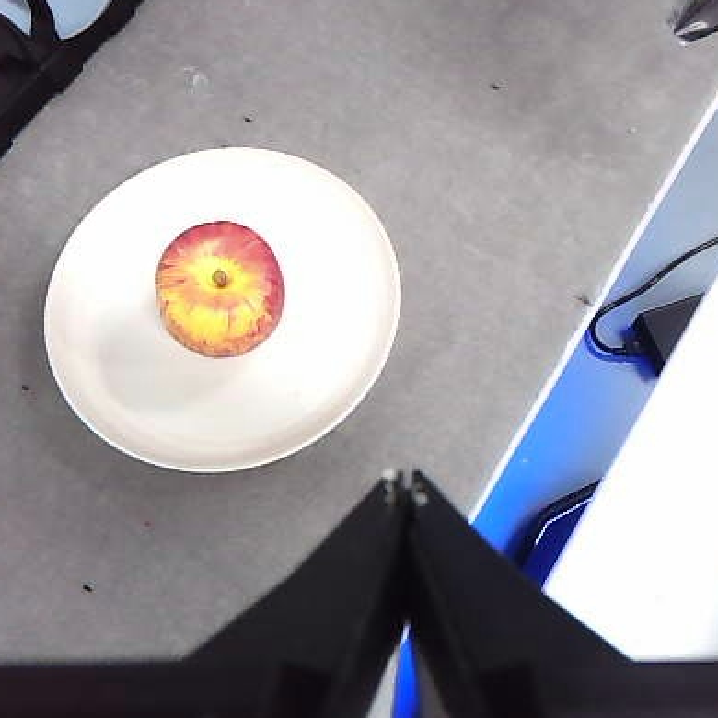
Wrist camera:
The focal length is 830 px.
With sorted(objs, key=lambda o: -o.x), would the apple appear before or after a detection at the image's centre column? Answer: After.
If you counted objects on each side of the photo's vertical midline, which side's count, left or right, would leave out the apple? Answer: Right.
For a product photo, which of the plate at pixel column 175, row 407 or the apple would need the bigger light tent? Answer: The plate.
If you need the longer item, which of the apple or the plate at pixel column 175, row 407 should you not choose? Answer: The apple.
